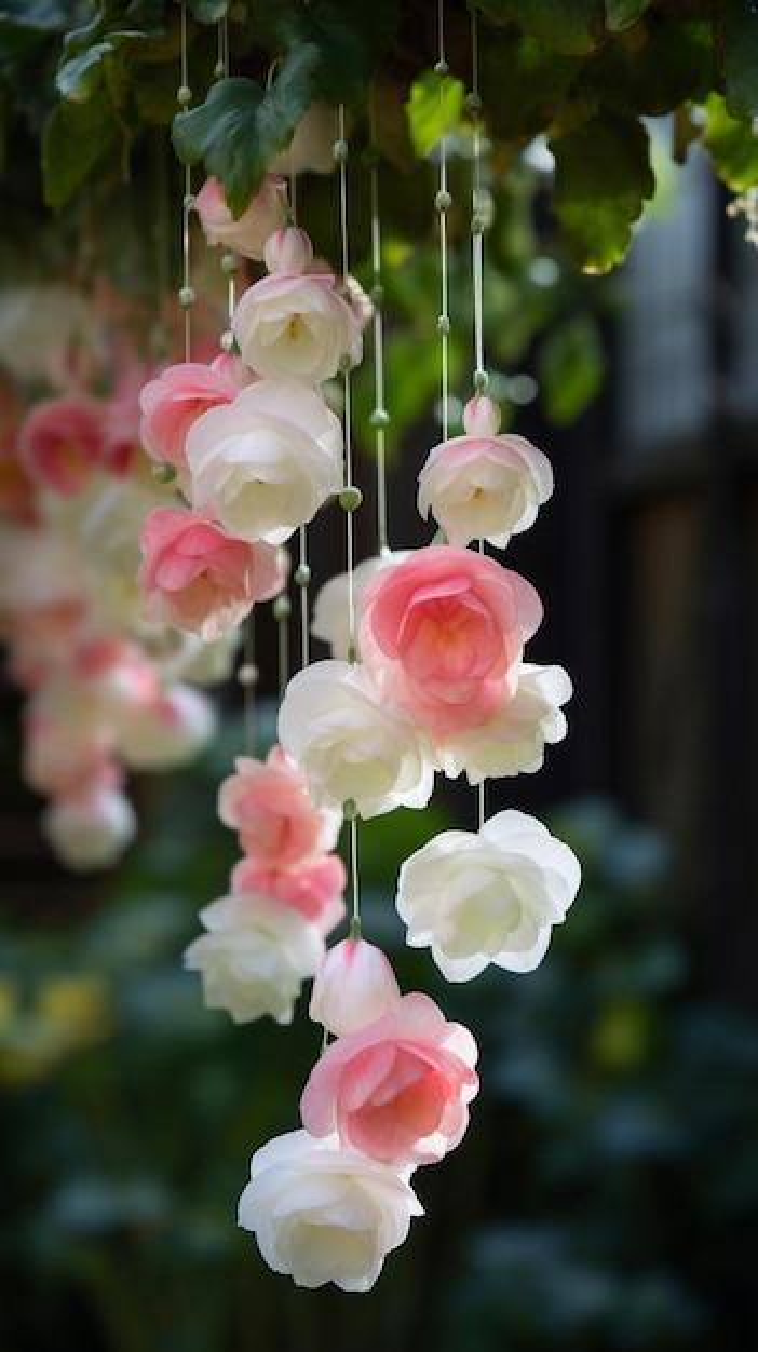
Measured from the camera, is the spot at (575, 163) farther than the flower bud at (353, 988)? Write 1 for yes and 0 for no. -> 1
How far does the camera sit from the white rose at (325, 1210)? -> 113.0cm
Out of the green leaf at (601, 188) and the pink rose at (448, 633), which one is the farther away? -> the green leaf
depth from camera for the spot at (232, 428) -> 114.3cm
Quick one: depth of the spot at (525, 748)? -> 114.3cm
